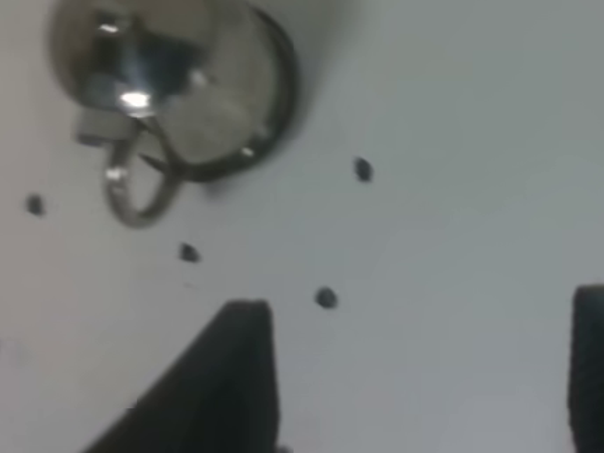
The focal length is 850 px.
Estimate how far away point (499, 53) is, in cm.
40.9
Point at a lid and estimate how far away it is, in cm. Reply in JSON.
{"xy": [133, 25], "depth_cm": 33.5}
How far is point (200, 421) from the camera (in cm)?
8.6
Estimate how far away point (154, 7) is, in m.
0.336
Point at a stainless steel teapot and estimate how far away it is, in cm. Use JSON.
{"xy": [179, 72], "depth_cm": 33.8}
